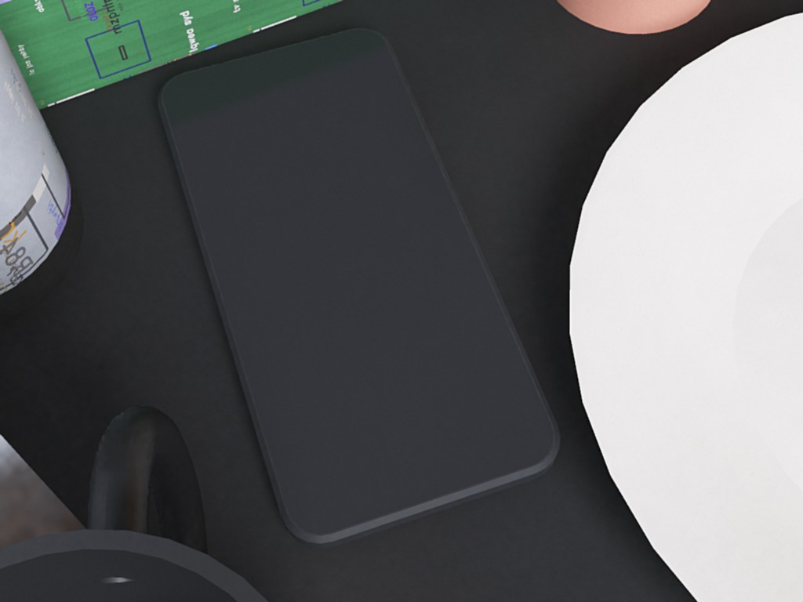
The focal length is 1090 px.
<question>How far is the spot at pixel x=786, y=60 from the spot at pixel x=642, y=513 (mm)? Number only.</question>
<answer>152</answer>
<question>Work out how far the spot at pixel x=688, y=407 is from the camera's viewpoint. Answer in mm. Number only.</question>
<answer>284</answer>
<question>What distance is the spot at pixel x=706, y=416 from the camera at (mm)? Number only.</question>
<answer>284</answer>
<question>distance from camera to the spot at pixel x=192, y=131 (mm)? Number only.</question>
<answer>327</answer>
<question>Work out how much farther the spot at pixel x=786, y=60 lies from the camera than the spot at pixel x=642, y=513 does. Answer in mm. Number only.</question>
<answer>69</answer>
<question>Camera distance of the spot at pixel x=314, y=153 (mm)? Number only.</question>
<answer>323</answer>
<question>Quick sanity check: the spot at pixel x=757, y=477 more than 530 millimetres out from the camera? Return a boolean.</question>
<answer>False</answer>
